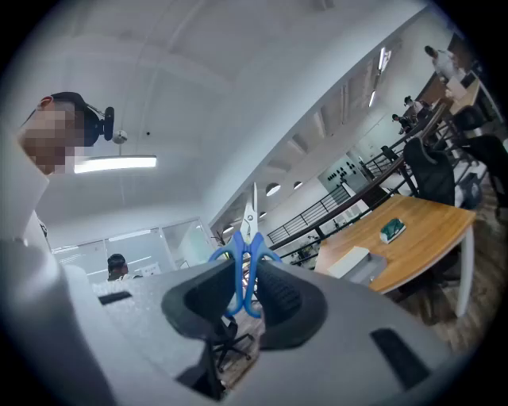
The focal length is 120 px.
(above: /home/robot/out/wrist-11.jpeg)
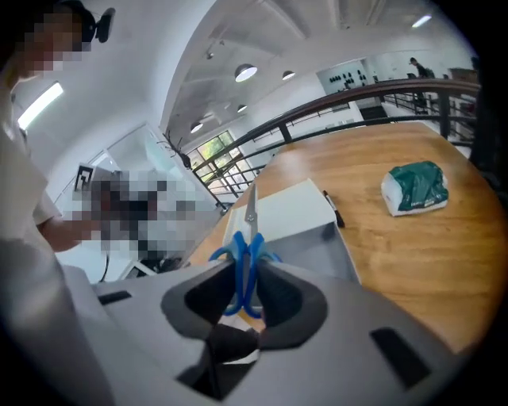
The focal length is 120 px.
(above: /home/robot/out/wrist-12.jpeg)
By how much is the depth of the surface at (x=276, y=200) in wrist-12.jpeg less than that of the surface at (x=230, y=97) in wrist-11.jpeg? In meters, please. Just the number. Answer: 1.73
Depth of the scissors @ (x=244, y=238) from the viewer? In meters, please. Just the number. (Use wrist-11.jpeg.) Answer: 0.12
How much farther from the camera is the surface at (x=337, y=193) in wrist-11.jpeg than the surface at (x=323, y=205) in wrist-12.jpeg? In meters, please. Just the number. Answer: 5.58
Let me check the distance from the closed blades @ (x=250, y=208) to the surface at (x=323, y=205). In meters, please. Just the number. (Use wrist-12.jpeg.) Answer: 0.16
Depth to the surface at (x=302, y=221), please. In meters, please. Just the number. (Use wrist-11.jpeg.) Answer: 6.75
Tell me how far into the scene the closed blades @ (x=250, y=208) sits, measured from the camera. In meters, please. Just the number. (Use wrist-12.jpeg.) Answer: 0.13
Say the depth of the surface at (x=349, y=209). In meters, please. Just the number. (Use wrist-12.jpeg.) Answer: 0.24
